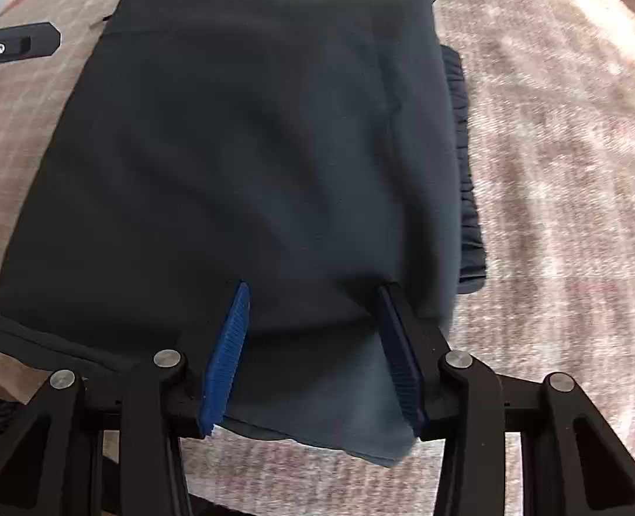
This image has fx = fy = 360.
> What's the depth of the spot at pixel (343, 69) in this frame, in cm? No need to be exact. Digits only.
13
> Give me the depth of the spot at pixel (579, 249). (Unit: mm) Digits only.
144
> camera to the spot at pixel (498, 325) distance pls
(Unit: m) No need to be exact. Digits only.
0.14
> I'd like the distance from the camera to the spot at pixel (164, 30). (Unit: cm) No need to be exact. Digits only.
17
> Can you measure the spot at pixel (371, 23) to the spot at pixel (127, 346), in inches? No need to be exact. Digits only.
7
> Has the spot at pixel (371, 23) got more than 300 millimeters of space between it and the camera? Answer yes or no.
No.
